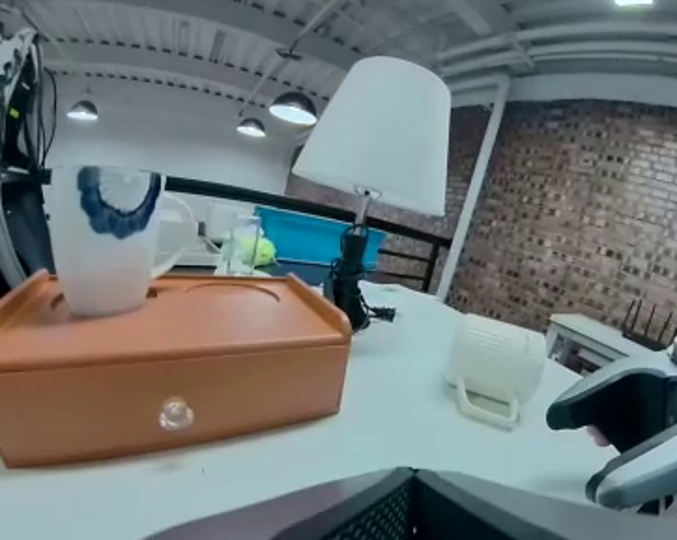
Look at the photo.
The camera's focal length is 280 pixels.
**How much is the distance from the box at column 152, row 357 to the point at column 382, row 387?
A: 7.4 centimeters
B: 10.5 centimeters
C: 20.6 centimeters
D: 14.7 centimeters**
C

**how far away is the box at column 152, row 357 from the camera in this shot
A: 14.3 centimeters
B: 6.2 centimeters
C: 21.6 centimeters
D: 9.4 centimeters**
A

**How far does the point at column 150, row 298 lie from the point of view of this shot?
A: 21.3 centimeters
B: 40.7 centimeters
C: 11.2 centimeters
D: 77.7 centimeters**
A

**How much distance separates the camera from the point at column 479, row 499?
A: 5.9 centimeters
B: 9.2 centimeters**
A

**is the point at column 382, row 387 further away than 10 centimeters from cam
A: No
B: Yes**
B

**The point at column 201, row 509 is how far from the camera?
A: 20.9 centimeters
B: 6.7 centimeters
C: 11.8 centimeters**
C

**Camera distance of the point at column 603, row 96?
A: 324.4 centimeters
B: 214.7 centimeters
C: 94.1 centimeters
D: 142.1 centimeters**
D

